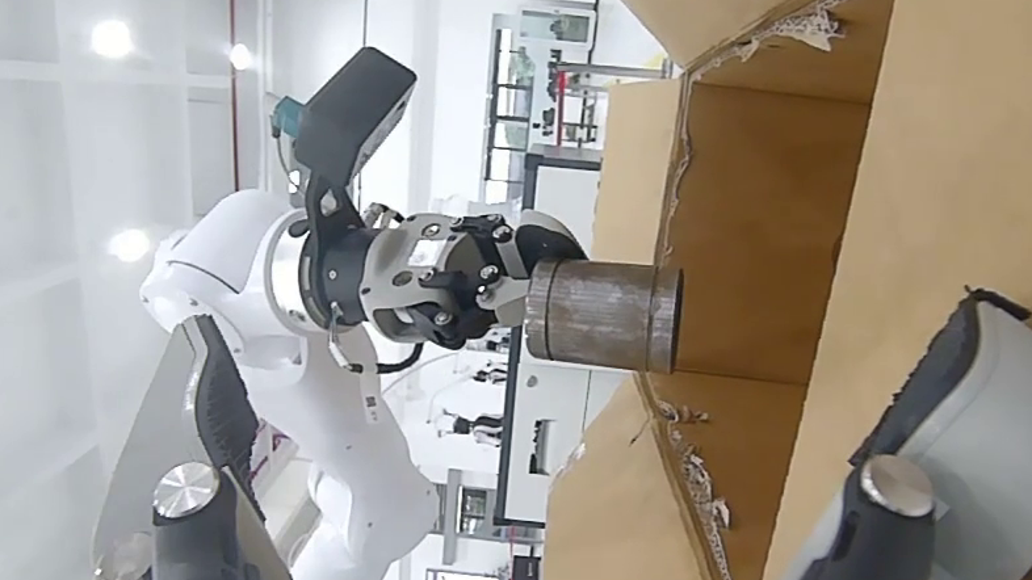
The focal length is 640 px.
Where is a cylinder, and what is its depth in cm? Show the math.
Pixel: (587, 312)
Edges: (526, 307), (679, 321)
Size in the image = sqrt((679 - 526)^2 + (321 - 307)^2) = 154 px
True size ≈ 7.2 cm
Distance from the camera = focal length * true size / size in the image = 640 * 7.2 / 154 = 29.9 cm
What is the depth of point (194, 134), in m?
4.872
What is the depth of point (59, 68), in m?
3.714
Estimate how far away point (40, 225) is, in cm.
375.2
